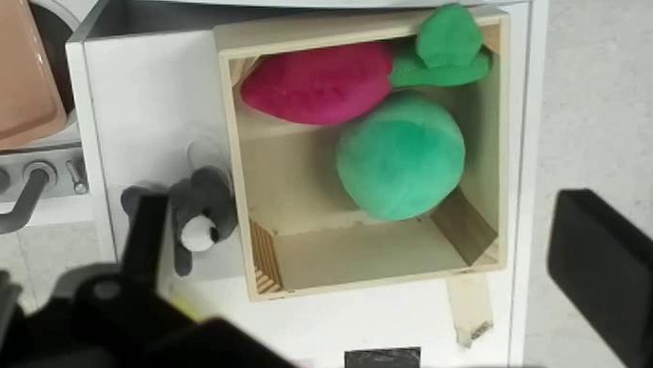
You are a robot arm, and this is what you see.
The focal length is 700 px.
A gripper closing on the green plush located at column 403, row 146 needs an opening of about 6 cm.
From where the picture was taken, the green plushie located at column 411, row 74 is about 34 cm away.
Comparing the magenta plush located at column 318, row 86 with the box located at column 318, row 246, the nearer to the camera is the magenta plush.
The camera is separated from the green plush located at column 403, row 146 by 34 cm.
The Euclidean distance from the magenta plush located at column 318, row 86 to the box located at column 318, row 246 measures 11 cm.
